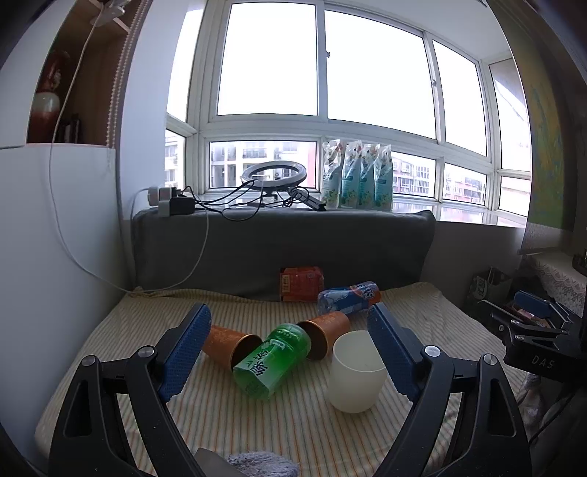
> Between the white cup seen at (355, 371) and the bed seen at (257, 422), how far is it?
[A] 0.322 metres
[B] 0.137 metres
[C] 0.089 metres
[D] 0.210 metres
B
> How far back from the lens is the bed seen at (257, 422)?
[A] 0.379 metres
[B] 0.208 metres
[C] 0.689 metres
B
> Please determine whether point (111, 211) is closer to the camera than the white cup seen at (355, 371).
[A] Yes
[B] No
B
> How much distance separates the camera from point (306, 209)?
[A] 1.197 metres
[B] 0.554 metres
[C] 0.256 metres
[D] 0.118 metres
B
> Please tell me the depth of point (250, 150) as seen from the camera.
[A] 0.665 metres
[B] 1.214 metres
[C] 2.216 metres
B
